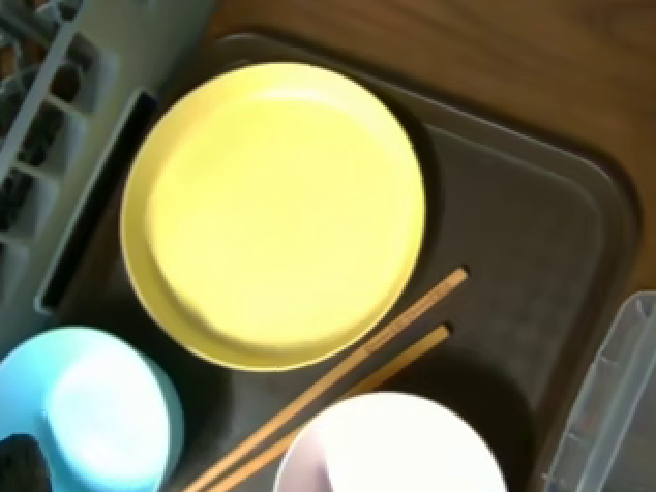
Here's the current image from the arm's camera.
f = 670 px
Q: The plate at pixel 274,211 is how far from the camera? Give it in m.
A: 0.422 metres
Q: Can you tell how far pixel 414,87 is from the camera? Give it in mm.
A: 418 millimetres
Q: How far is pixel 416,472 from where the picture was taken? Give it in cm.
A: 37.5 centimetres
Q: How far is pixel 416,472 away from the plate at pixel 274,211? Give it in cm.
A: 17.7 centimetres
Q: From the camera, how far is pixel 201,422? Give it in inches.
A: 16.1 inches
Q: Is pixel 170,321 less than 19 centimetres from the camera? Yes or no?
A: No
